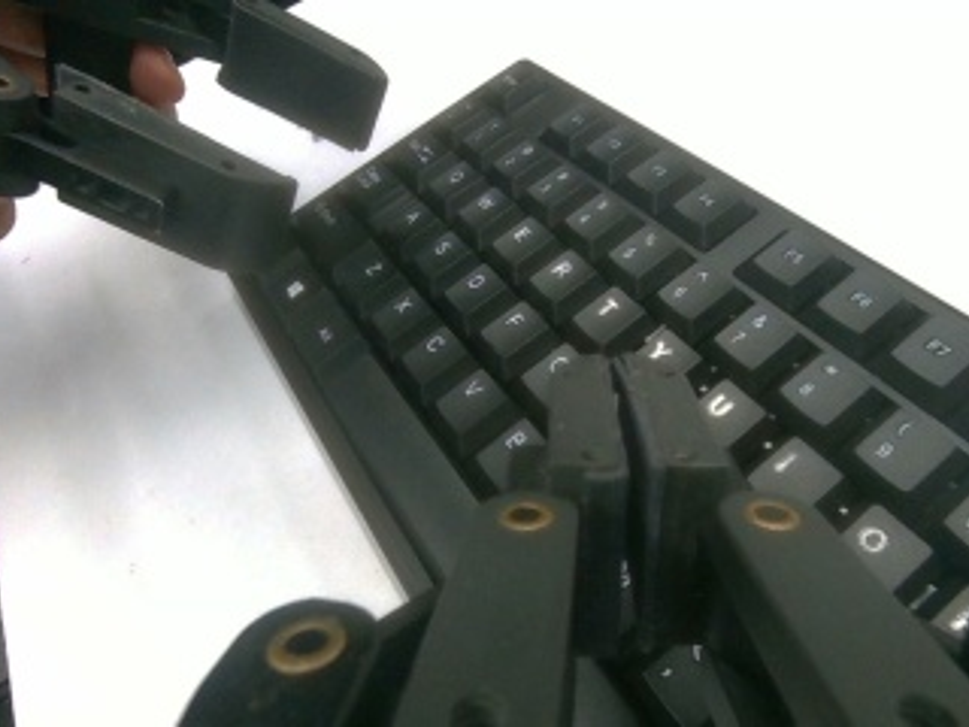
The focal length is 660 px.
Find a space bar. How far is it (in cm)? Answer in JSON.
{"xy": [413, 477], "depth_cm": 14.9}
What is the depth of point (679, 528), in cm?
7.3
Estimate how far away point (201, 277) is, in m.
0.234
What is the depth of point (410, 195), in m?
0.205
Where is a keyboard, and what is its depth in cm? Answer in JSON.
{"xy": [534, 240], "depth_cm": 17.7}
